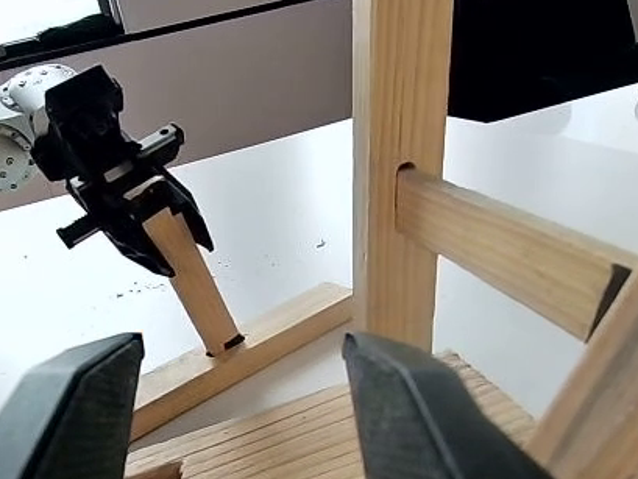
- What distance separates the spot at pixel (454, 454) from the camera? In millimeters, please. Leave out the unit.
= 61
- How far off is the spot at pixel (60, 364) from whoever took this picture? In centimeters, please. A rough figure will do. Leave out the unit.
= 7
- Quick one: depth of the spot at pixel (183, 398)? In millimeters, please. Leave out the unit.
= 280
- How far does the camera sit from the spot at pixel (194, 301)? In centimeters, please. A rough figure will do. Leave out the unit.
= 29
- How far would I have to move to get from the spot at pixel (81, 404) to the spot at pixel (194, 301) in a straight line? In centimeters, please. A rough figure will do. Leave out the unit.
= 23
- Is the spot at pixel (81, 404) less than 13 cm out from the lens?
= yes
